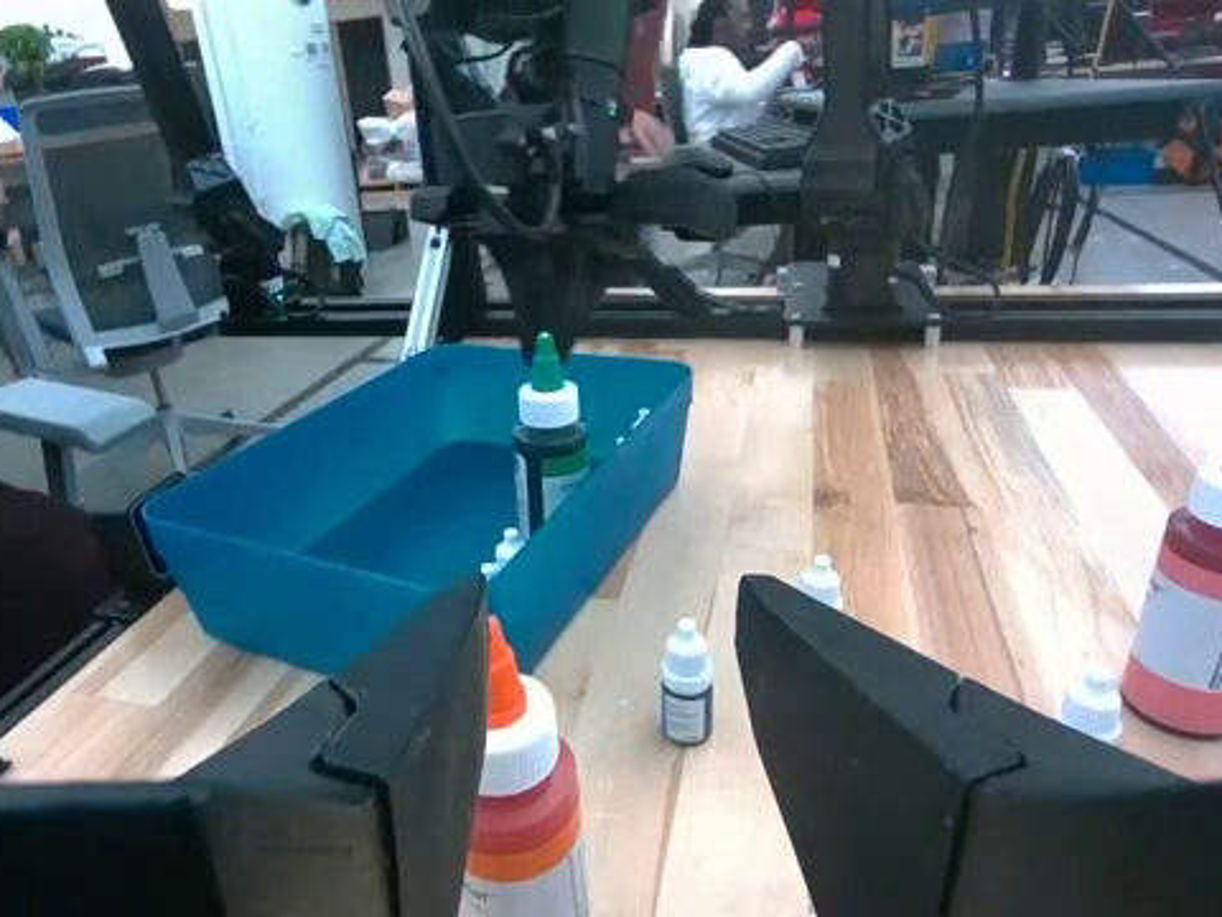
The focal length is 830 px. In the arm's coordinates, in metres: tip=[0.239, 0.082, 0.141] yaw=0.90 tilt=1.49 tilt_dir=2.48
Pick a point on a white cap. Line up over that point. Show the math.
White cap: at (686, 686)
Going straight down, the gripper lands: below the picture
Error right in the picture ≈ 0.039 m
Error up in the picture ≈ 0.145 m
Picture right, in the arm's axes = (cos(yaw), sin(yaw)) = (cos(0.90), sin(0.90)) = (0.622, 0.783)
Picture up, in the arm's axes = (-sin(yaw), cos(yaw)) = (-0.783, 0.622)
Move = error right · picture right + error up · picture up = 0.039 · (0.622, 0.783) + 0.145 · (-0.783, 0.622) = (-0.089, 0.121) m
New position = tip + move = (0.239, 0.082) + (-0.089, 0.121) = (0.150, 0.203) m
Length of the move = √((-0.089)² + 0.121²) = 0.150 m
Lined up before moving (within 0.02 m)? 0.150 ≥ 0.02, so no
